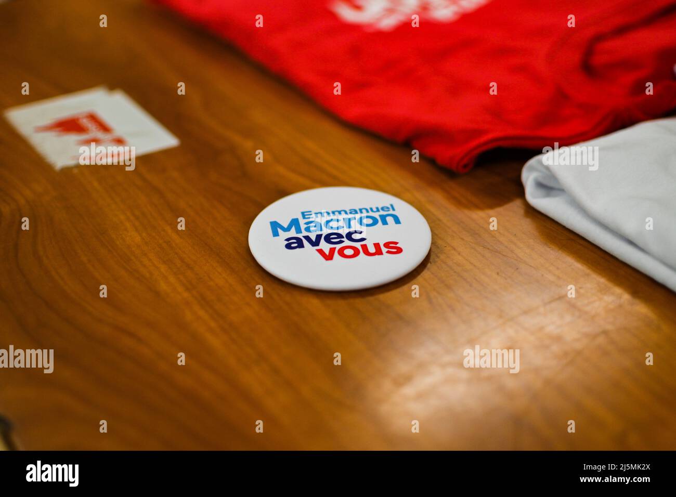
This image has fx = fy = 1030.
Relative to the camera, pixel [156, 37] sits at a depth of 0.47 m.
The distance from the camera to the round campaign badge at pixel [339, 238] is 0.32 m.
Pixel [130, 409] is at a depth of 0.27 m.
